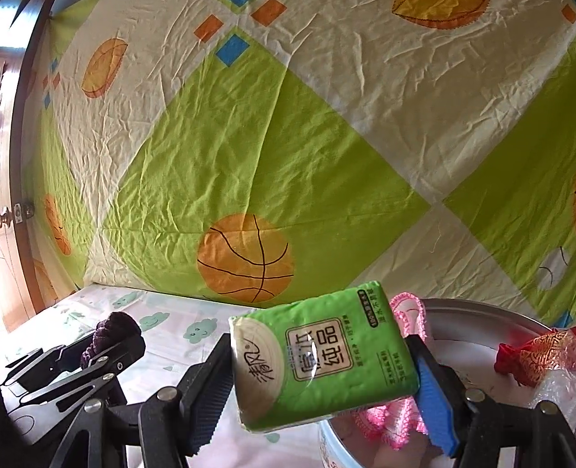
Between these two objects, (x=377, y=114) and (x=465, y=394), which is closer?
(x=465, y=394)

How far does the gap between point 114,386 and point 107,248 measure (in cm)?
44.9

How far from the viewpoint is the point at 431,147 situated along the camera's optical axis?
0.280 meters

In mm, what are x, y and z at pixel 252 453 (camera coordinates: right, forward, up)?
(-35, 175, -178)

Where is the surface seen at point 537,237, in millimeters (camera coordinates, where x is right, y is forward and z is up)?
(345, 272, 8)

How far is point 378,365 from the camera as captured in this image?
87 mm

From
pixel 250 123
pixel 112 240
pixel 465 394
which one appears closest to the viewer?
pixel 465 394

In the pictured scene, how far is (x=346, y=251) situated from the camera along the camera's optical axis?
0.351 metres

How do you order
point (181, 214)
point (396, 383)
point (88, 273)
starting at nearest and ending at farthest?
point (396, 383) → point (181, 214) → point (88, 273)

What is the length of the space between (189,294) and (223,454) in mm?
309

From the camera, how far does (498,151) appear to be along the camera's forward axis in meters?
0.255

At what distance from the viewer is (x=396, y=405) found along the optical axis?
0.144 m

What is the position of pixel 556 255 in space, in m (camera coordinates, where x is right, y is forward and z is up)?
(0.385, 0.259, -0.017)

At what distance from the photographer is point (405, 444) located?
0.125 metres

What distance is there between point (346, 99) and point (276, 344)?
0.927 feet

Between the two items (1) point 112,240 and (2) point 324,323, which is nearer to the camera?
(2) point 324,323

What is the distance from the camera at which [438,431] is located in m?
0.060

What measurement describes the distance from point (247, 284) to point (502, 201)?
0.380 metres

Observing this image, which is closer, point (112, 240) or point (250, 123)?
point (250, 123)

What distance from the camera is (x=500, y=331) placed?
24.9 cm

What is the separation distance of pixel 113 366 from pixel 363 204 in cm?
29.7

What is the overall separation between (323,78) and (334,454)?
1.169ft

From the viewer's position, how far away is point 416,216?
0.313 meters
